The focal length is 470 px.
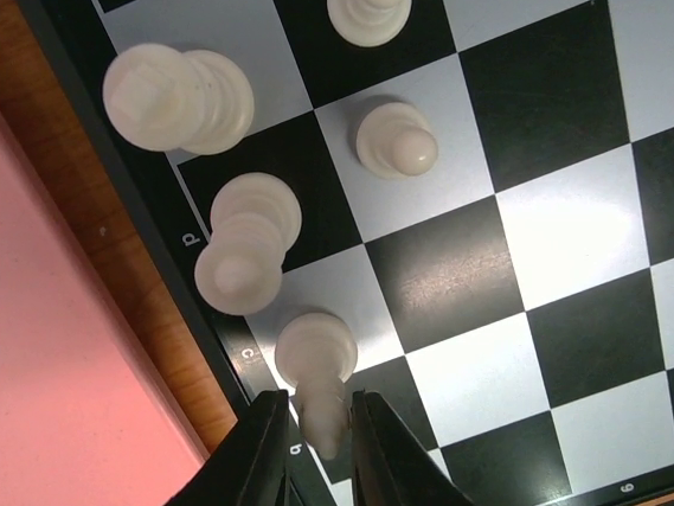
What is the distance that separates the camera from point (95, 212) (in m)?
0.12

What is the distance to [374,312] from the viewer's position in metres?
0.11

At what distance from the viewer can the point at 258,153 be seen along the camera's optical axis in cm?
9.9

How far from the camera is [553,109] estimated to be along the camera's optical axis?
100mm

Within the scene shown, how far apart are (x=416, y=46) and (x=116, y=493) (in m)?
0.15

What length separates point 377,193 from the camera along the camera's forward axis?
10.3 centimetres

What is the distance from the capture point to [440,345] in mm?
117

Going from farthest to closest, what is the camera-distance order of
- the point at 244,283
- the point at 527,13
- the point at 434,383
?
the point at 434,383 → the point at 527,13 → the point at 244,283

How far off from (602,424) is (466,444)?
3.8cm

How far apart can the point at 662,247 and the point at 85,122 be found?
5.29 inches

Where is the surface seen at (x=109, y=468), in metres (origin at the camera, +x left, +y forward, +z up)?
(0.069, 0.137, -0.066)

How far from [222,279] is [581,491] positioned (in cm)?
13.0

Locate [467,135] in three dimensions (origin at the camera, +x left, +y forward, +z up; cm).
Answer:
(-2.8, 10.1, 2.5)

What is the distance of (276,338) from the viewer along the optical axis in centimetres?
11.3

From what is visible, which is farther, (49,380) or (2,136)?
(49,380)

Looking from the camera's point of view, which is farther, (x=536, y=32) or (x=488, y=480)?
(x=488, y=480)

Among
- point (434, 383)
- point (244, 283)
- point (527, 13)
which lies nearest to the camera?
point (244, 283)

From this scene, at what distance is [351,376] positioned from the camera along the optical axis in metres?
0.12

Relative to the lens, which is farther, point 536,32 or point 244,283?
point 536,32

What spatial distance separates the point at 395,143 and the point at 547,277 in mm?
58

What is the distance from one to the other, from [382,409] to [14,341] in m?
0.10

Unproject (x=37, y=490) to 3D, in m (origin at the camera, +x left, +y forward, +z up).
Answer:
(0.092, 0.138, -0.073)

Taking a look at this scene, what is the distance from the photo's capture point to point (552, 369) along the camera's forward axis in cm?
12.2
